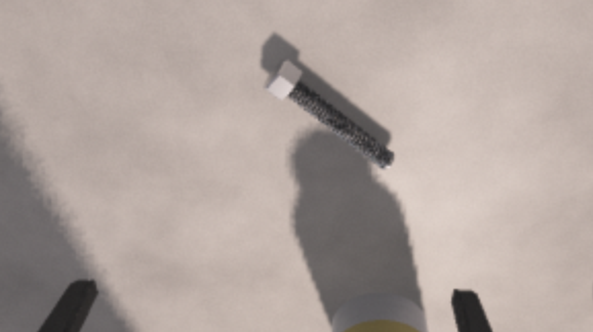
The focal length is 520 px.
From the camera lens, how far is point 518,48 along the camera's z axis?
175mm

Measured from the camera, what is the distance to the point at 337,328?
248 mm

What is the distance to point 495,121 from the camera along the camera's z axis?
0.192 metres

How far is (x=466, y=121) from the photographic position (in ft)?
0.634

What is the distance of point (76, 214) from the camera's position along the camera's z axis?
23.5 centimetres

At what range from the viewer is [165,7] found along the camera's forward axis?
177 mm

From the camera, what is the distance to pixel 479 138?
197 millimetres

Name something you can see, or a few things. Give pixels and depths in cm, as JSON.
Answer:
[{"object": "bolt", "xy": [325, 113], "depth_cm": 18.6}]
